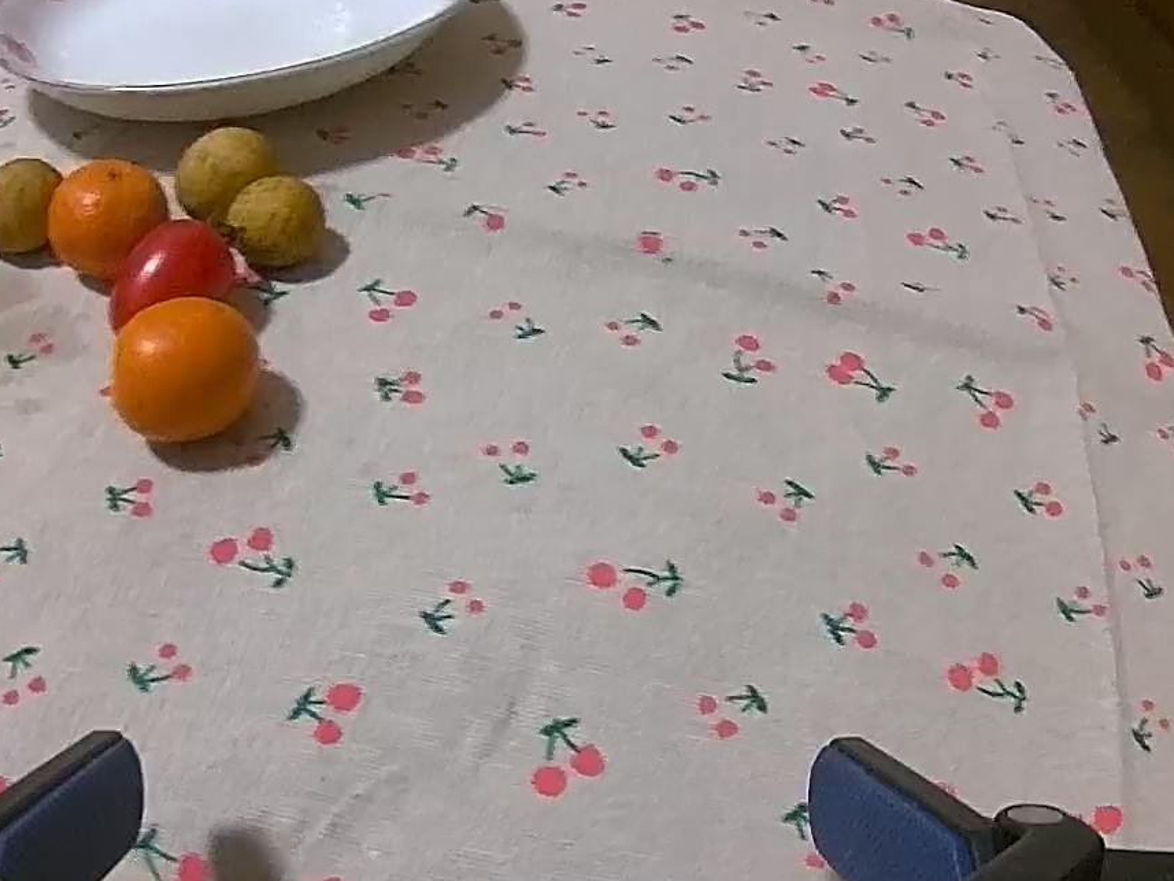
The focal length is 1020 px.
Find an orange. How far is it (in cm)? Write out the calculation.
Location: (188, 356)
Edge pixels: (184, 298), (184, 441)
Apparent size = 441 - 298 = 143 px
Actual size ~ 3.2 cm
Distance = focal length * actual size / apparent size = 1020 * 3.2 / 143 = 22.8 cm
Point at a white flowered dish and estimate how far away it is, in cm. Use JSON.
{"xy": [226, 4], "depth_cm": 36.2}
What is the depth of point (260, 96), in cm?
28.2
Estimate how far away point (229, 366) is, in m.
0.218
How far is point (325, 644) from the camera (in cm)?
20.3
